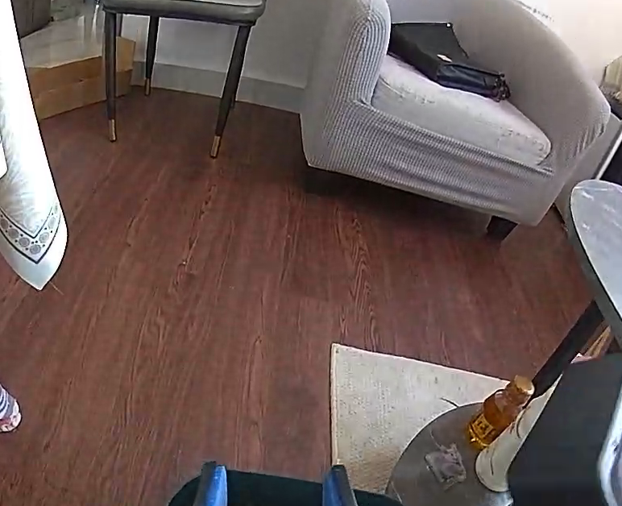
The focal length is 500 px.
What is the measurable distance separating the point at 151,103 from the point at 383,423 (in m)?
1.29

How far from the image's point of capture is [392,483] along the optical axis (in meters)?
0.55

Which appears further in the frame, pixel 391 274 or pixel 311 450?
pixel 391 274

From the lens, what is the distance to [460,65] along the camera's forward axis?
47.99 inches

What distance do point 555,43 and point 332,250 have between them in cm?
91.2

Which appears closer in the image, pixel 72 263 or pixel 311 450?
pixel 311 450

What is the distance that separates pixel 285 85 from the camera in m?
1.68

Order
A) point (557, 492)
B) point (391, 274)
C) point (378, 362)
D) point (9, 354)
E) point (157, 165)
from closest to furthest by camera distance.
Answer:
point (557, 492)
point (9, 354)
point (378, 362)
point (391, 274)
point (157, 165)

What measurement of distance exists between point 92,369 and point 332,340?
0.43 meters

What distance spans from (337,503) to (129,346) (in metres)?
0.75

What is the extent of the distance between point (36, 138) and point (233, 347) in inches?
20.91

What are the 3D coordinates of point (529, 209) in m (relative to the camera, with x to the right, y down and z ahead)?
(0.592, -0.138, 1.258)

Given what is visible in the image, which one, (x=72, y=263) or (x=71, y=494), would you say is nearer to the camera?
(x=71, y=494)

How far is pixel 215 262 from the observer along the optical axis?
0.99 metres

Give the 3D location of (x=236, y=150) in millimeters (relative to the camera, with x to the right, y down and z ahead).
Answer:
(-209, -301, 1403)

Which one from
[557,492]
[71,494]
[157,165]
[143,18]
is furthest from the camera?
[143,18]

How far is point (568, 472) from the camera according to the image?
0.335ft

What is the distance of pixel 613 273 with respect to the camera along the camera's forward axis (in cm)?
28.7

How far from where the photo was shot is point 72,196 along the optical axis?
1.06 meters

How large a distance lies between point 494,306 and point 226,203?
0.68 m

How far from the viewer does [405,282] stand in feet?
3.64

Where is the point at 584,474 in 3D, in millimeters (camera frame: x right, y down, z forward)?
(68, 50, 99)

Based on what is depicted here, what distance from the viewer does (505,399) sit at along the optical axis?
1.916 feet
